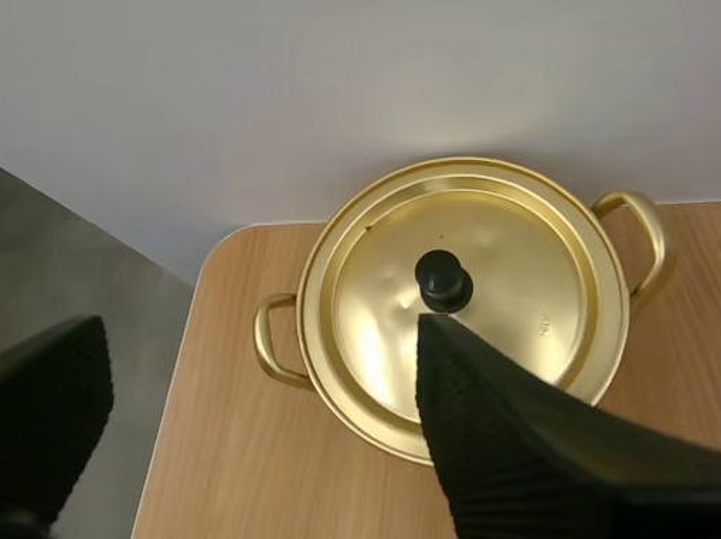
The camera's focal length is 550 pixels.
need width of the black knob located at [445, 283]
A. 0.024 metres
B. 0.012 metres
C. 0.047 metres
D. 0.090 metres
A.
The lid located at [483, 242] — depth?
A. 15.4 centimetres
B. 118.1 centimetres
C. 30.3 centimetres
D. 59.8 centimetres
C.
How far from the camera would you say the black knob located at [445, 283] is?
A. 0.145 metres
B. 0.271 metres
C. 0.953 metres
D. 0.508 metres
B.
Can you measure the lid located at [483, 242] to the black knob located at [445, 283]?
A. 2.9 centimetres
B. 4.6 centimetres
B.
